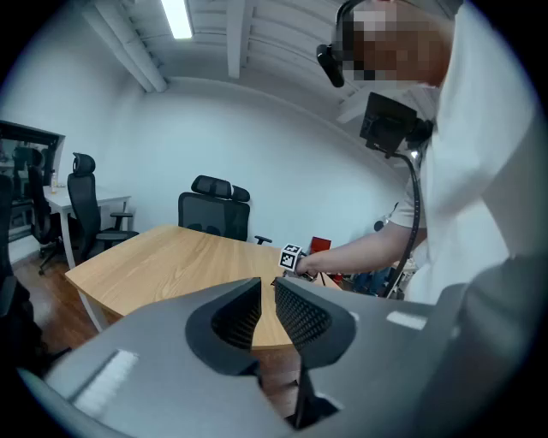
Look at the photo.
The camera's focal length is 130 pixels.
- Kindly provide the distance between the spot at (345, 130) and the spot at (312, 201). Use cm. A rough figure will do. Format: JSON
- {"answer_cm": 105}
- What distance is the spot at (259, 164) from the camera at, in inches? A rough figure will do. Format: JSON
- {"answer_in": 52}
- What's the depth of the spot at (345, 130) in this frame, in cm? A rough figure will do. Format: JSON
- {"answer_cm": 136}
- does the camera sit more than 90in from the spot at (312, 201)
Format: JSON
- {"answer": false}
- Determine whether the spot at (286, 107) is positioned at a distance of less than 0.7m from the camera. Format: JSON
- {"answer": false}
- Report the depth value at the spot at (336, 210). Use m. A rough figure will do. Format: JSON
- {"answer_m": 1.63}
